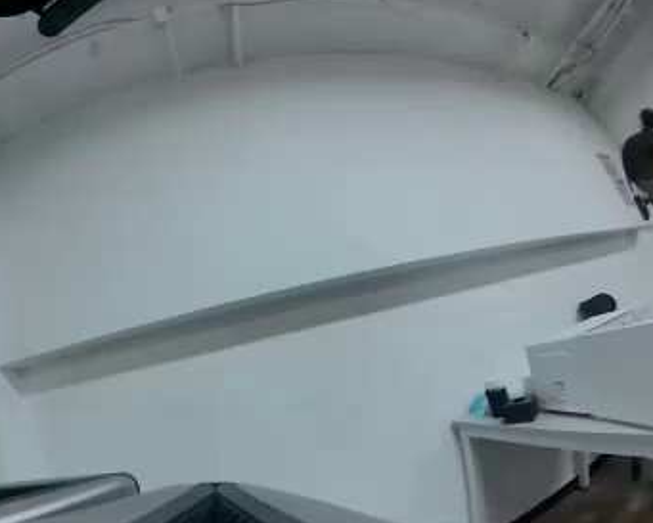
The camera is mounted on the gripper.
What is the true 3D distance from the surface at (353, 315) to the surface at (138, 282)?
My estimate is 957 mm.

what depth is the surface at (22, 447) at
Approximately 619 mm.

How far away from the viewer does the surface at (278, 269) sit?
The camera is 1197 mm from the surface at (278, 269).

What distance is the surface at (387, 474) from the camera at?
1087 mm from the camera.

